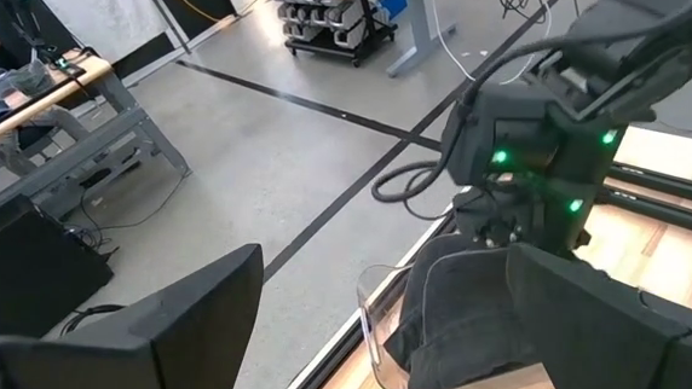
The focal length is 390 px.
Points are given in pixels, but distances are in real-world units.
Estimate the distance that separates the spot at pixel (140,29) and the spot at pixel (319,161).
Roughly 10.0 feet
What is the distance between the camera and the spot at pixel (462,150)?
Roughly 1.0 feet
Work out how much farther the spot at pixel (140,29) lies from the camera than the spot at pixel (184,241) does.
Roughly 6.2 feet
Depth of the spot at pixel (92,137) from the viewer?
Roughly 7.3 feet
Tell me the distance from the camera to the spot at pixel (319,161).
Roughly 7.9 feet
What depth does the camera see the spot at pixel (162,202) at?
Roughly 8.5 feet
